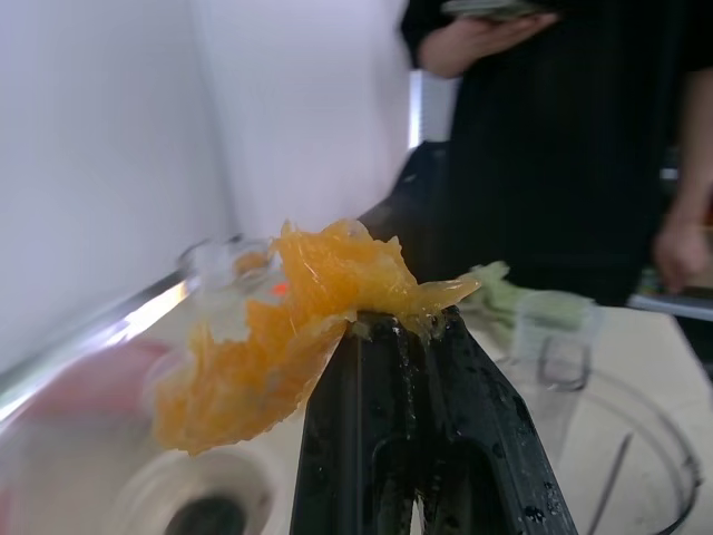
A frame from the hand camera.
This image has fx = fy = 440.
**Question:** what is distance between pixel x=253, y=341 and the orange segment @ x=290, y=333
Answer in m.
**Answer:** 0.011 m

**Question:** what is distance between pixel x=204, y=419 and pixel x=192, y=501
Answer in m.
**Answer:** 0.203 m

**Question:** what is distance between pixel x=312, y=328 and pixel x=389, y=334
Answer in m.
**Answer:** 0.019 m

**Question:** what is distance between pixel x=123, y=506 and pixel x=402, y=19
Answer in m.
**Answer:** 0.831 m

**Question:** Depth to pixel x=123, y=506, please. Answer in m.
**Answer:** 0.243 m

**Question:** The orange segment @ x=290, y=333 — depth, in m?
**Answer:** 0.092 m

